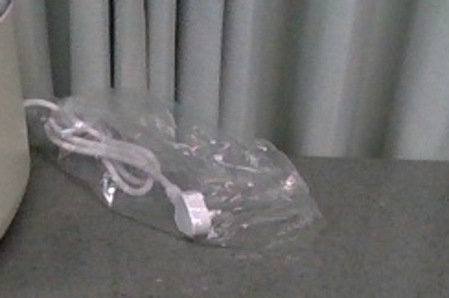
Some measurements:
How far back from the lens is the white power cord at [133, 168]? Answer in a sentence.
Its depth is about 59.9 centimetres.

